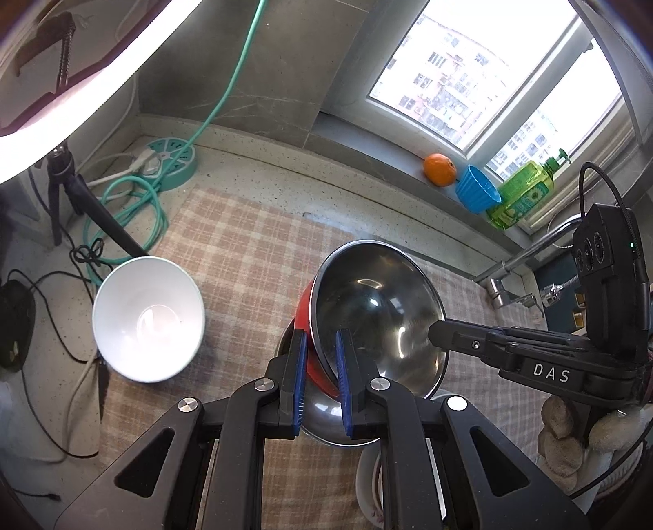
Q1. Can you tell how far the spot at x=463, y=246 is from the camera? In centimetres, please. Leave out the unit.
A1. 56.2

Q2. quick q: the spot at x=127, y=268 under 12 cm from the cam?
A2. nope

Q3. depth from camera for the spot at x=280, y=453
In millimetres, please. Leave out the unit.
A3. 206

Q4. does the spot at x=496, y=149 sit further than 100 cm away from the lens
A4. nope

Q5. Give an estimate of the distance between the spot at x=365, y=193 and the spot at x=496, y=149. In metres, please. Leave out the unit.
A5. 0.370

